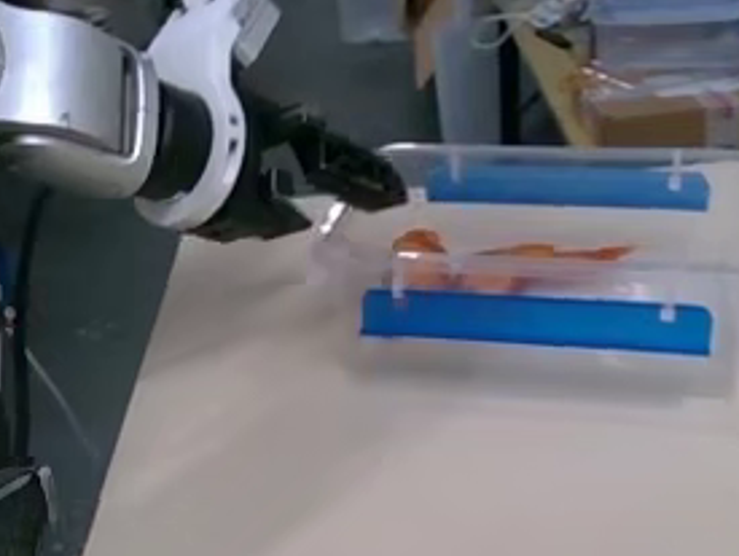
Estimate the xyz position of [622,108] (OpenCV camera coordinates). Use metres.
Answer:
(0.240, -0.159, 1.036)

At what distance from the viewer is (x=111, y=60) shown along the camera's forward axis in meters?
0.408

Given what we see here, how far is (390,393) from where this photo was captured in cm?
46.7

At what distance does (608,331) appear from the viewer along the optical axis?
0.433 m

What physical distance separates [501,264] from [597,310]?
0.144ft

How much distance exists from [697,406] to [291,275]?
0.221m

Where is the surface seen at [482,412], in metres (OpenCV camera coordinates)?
(0.048, 0.058, 0.451)

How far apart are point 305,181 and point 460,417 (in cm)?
13.8

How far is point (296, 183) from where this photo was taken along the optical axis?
530 millimetres

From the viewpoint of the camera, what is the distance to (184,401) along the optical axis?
47.1 centimetres

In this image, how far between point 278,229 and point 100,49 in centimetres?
12.8

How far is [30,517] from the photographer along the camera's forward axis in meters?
0.094

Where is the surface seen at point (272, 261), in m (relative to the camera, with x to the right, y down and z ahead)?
(-0.052, -0.008, 0.572)

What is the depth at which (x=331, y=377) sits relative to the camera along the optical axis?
481mm

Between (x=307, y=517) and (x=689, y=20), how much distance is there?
0.833 meters

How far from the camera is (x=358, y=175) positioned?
0.511m

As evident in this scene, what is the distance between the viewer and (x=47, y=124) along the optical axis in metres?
0.384
